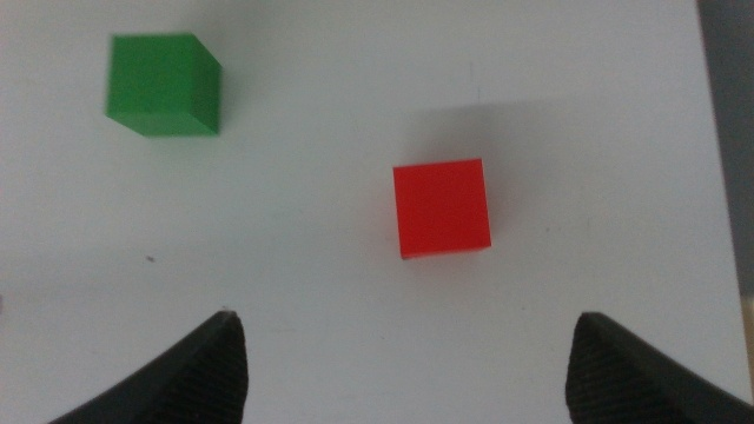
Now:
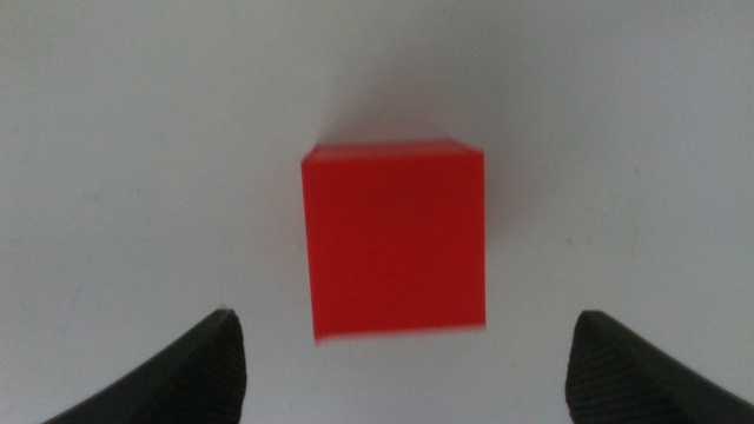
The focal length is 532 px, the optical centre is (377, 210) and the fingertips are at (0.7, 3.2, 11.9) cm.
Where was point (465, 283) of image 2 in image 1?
[477, 224]
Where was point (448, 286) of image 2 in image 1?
[468, 226]
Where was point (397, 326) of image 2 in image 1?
[443, 249]
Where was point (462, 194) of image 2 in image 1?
[472, 179]
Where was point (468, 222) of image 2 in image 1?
[476, 192]
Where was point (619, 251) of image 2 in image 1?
[579, 234]
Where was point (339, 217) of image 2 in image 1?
[412, 195]
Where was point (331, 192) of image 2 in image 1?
[408, 183]
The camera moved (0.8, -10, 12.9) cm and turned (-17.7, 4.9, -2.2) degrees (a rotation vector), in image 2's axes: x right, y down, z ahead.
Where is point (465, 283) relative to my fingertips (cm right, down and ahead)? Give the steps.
Match in image 1: (477, 224)
Lens distortion: small
With the camera's turn undone = (477, 224) rotated by (17.7, -4.9, 2.2) degrees = (436, 59)
Shift in y = 59 - 283 = -224 px
Pixels from centre = 59 - 210 = -151 px
Depth = (focal length * move down - pixels from centre * move ahead) / shift = (532 * (-10) - (-151) * 12.9) / (-224) = (-5320 - (-1947.9)) / (-224) = -3372.1 / (-224) = 15.1 cm
Right of the camera = (x - centre x) * depth / focal length = (465 - 377) * 15.1 / 532 = 2.5 cm
Down from the camera = (y - centre y) * depth / focal length = (283 - 210) * 15.1 / 532 = 2.1 cm
Offset = (right, down, depth) - fingertips = (2.5, 2.1, 15.1) - (0.7, 3.2, 11.9) = (1.8, -1.1, 3.2) cm
Would the fingertips close on that exact spot? no
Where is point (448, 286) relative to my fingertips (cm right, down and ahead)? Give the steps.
Match in image 1: (468, 226)
Lens distortion: small
With the camera's turn undone = (468, 226) rotated by (17.7, -4.9, 2.2) degrees = (427, 61)
Shift in y = 61 - 286 = -225 px
Pixels from centre = 61 - 210 = -149 px
Depth = (focal length * move down - pixels from centre * move ahead) / shift = (532 * (-10) - (-149) * 12.9) / (-225) = (-5320 - (-1922.1)) / (-225) = -3397.9 / (-225) = 15.1 cm
Right of the camera = (x - centre x) * depth / focal length = (448 - 377) * 15.1 / 532 = 2.0 cm
Down from the camera = (y - centre y) * depth / focal length = (286 - 210) * 15.1 / 532 = 2.2 cm
Offset = (right, down, depth) - fingertips = (2.0, 2.2, 15.1) - (0.7, 3.2, 11.9) = (1.3, -1.0, 3.2) cm
Would the fingertips close on that exact spot? no
